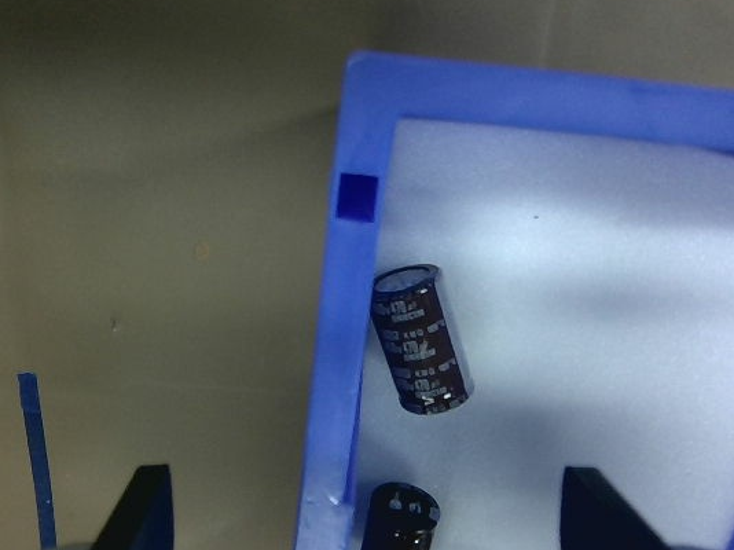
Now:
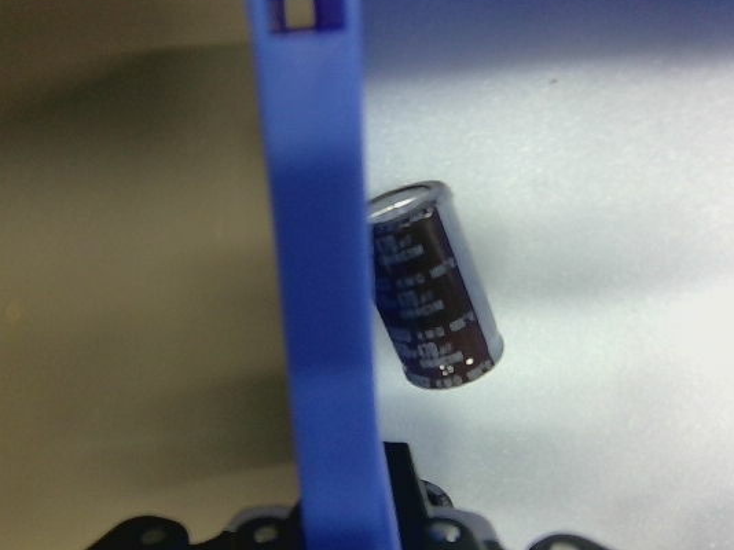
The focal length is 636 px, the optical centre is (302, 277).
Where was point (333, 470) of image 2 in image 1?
moved
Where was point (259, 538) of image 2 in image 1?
on the gripper
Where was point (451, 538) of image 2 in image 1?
on the gripper
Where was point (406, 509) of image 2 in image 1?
on the gripper
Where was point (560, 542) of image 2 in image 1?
on the gripper
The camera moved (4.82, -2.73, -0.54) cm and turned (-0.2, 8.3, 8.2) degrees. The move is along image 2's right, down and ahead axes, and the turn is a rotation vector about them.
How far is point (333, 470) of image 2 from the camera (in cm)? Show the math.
Match in image 1: it moved, so can't triangulate
Depth ≈ 8.4 cm
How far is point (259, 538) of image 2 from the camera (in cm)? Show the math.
Match in image 1: it moves with the camera, so can't triangulate
Depth ≈ 11.1 cm
